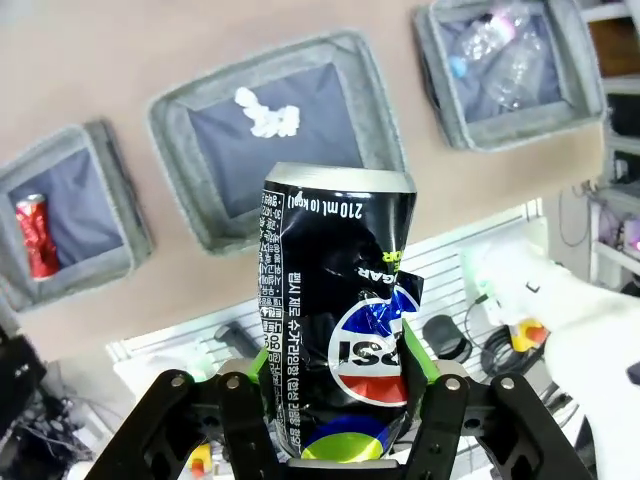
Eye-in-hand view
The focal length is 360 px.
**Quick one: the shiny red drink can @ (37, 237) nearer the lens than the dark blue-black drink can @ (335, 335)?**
No

